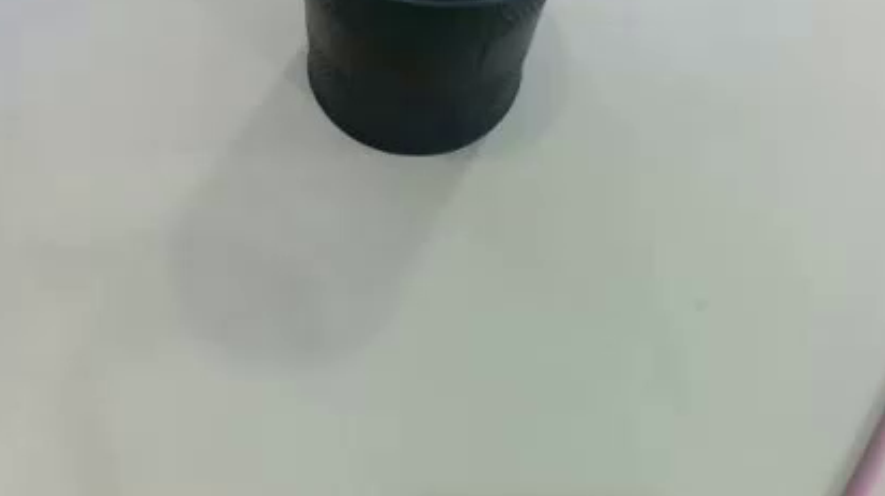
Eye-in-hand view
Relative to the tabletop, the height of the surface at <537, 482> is 0.0 cm.
